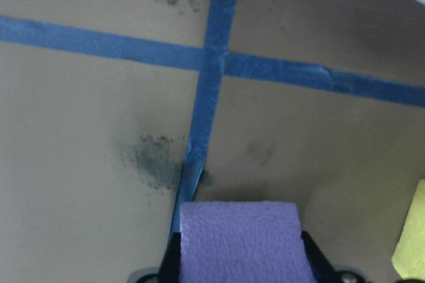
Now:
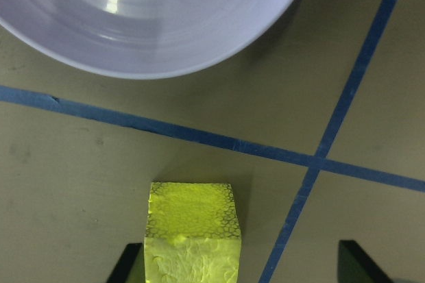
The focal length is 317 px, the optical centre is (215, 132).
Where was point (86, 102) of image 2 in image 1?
[366, 73]
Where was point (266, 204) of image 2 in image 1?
out of view
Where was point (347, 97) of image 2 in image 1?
out of view
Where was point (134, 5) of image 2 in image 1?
out of view
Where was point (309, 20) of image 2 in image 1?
out of view
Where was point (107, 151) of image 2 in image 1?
[374, 141]
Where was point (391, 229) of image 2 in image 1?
out of view
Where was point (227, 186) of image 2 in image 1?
out of view
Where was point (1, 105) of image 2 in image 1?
[249, 85]
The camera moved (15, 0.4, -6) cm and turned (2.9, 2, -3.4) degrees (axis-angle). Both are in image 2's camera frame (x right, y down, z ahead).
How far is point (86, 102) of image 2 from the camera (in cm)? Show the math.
Match in image 1: (366, 73)
Lens distortion: small
Corrected for the turn = (366, 73) rotated by (-2.9, -2, 3.4) degrees = (354, 99)
Disparity in x = 354 − 86 = 268 px
Pixels from centre = 354 − 215 = 139 px
Depth = (focal length × move right − pixels from centre × move ahead) / disparity = (317 × 15 − 139 × (-6)) / 268 = (4755 − (-834)) / 268 = 5589 / 268 = 20.9 cm
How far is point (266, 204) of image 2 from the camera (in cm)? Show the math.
Match in image 1: out of view, so can't triangulate
Estimated depth ≈ 25.1 cm
